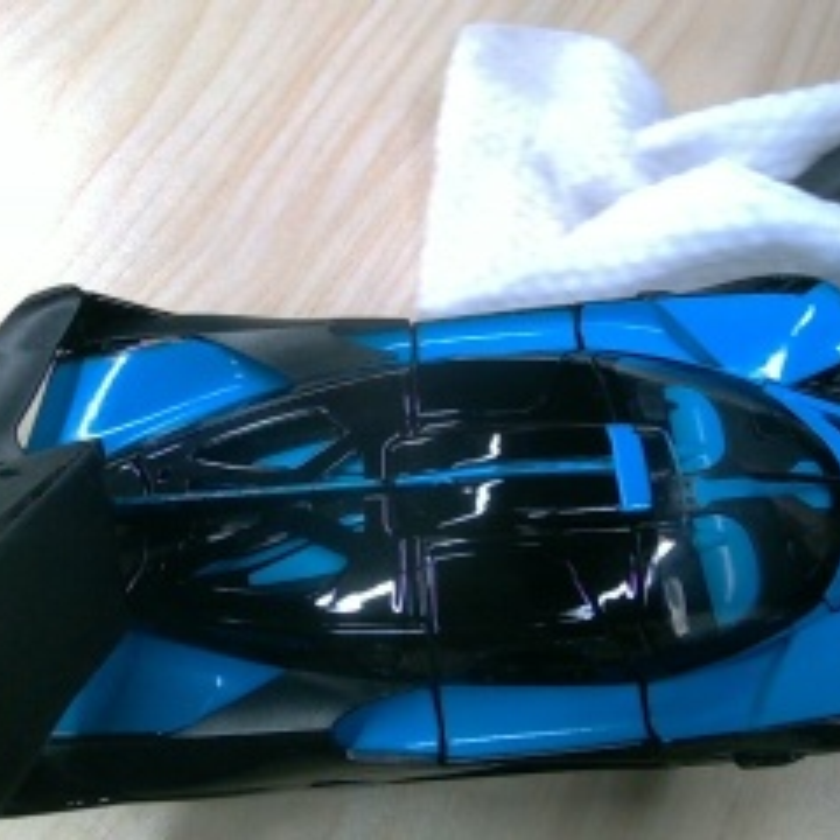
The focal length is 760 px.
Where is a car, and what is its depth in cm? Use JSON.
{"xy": [488, 523], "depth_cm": 8.4}
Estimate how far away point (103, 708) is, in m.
0.081
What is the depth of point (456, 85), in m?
0.159
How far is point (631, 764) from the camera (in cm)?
9.1
